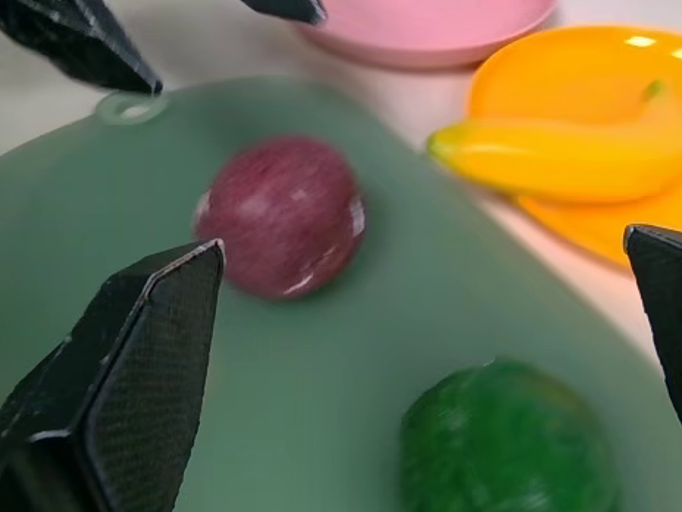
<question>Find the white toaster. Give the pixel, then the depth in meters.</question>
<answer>White toaster not visible</answer>
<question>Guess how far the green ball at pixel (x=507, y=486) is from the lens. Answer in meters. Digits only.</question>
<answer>0.132</answer>
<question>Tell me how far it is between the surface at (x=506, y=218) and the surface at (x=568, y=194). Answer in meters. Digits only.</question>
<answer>0.029</answer>
